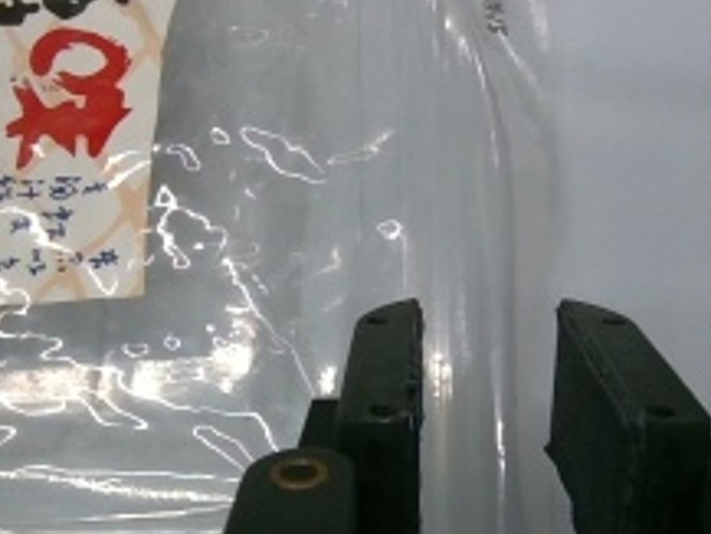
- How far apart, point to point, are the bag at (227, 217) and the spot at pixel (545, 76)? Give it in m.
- It comes to 0.078 metres.
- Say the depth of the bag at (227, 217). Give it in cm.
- 14.4 centimetres or so.
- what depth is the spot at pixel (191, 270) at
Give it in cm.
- The spot at pixel (191, 270) sits about 13.9 centimetres away.
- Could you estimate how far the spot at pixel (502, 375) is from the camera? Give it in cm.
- Its depth is about 12.0 centimetres.
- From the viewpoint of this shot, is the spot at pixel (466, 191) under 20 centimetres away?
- yes
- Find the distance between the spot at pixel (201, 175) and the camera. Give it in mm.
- The depth is 147 millimetres.
